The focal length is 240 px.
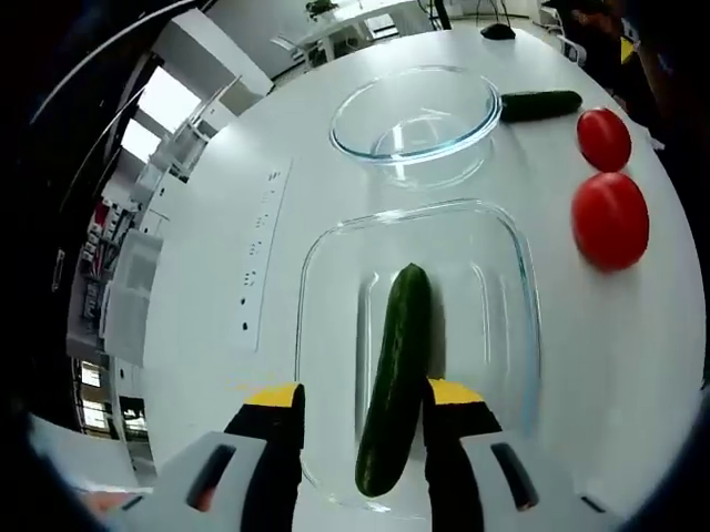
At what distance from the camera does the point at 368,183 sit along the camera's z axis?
0.244 meters

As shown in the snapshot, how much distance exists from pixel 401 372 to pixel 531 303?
0.363ft

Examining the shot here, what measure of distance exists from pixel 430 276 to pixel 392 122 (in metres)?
0.216

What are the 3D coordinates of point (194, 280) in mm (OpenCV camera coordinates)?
(-322, 21, 365)

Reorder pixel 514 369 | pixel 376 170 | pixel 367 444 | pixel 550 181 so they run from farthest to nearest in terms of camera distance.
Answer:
pixel 376 170 > pixel 550 181 > pixel 514 369 > pixel 367 444

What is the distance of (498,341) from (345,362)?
126mm

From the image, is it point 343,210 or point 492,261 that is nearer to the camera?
point 492,261

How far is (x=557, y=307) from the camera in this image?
13.0cm

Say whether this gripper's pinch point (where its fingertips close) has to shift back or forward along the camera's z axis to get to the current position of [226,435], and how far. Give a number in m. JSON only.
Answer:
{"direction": "back", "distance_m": 0.069}

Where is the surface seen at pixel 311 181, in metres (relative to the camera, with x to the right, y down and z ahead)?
(-0.068, -0.117, 0.288)

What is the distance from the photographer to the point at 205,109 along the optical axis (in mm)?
1705

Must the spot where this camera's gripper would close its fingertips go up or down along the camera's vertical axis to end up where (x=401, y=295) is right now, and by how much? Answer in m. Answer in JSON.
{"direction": "up", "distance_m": 0.033}

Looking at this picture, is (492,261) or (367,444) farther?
(492,261)

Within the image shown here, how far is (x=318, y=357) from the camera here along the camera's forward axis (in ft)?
0.666

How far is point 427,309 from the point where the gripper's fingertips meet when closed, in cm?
5.9

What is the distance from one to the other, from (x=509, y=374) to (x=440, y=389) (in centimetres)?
8.7

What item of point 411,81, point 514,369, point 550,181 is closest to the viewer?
point 514,369

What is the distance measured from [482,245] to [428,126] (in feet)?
0.541

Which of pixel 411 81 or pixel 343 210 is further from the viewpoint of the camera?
pixel 411 81

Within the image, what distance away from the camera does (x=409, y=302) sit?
152 mm

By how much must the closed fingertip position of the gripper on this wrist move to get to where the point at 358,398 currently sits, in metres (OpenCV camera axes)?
(-0.001, 0.056, 0.050)

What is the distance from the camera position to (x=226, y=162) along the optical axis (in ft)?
1.608

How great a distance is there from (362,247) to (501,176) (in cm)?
15.3

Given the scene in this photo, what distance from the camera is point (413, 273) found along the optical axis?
6.30 inches

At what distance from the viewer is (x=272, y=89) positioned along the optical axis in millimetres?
2840

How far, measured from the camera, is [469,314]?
16.1 centimetres

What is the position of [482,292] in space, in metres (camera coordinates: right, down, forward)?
(0.090, 0.017, 0.162)
